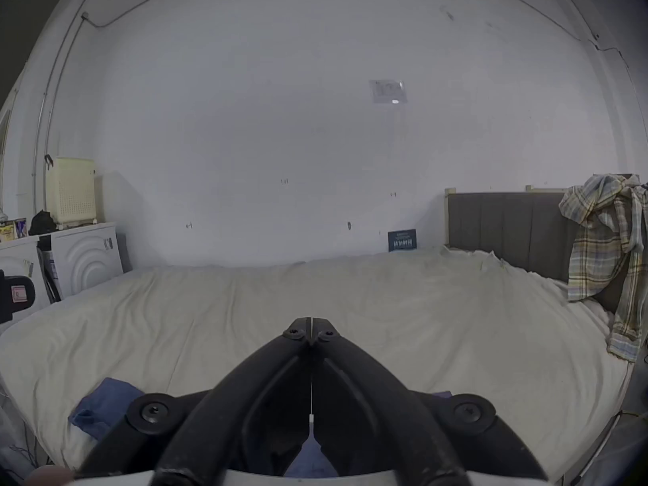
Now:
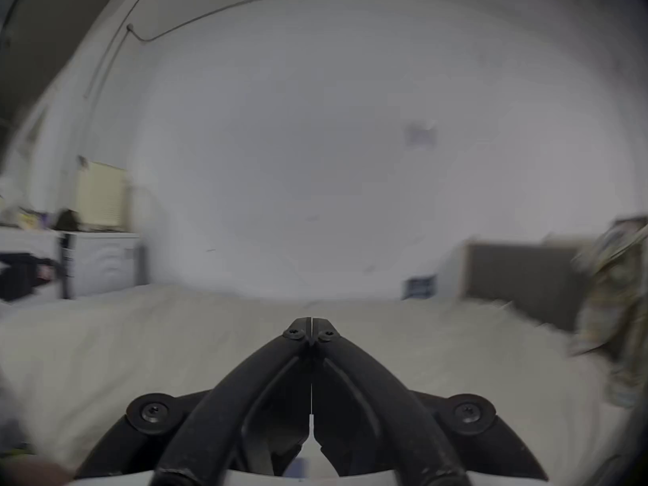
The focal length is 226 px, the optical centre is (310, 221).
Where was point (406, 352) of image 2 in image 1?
[392, 305]
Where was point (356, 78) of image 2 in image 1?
[321, 34]
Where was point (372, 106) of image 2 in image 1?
[338, 60]
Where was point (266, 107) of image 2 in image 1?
[229, 72]
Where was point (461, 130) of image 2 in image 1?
[433, 80]
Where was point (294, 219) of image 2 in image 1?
[267, 182]
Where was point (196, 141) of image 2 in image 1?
[161, 117]
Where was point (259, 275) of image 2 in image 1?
[238, 243]
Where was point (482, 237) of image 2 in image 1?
[462, 186]
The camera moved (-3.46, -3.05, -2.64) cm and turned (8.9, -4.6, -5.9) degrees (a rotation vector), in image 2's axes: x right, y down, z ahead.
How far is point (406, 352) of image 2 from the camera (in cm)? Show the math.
In image 1: (392, 305)
Lens distortion: too large to triangulate
Depth by eye ≈ 59.9 cm
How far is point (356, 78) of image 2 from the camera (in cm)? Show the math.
In image 1: (321, 34)
Lens distortion: too large to triangulate
Depth by eye ≈ 134.3 cm
